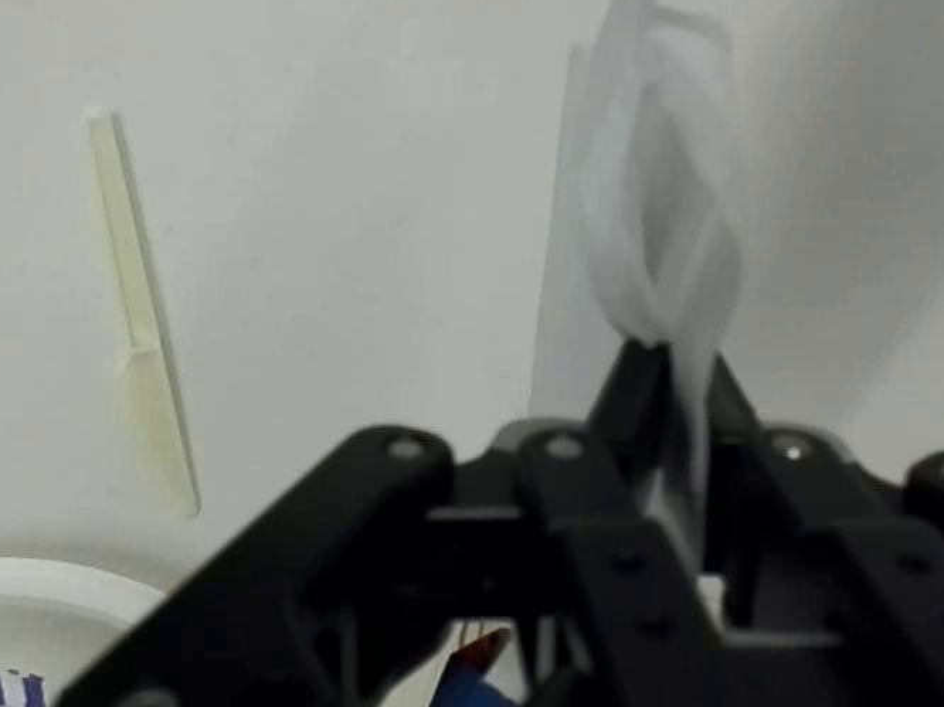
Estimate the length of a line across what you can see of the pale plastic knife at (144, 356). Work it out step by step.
Real size ≈ 14.6 cm
Edge pixels: (99, 115), (174, 513)
Size in the image = √((174 − 99)² + (513 − 115)²) = 405 px
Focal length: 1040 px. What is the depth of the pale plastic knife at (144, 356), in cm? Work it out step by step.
Distance from the camera = focal length × real size / size in the image = 1040 × 14.6 / 405 = 37.5 cm
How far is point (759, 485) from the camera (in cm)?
12.3
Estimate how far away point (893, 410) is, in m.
0.414
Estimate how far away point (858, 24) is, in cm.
37.0
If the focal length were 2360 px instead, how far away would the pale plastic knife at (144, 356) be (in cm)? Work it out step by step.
Distance from the camera = focal length × real size / size in the image = 2360 × 14.6 / 405 = 85.1 cm
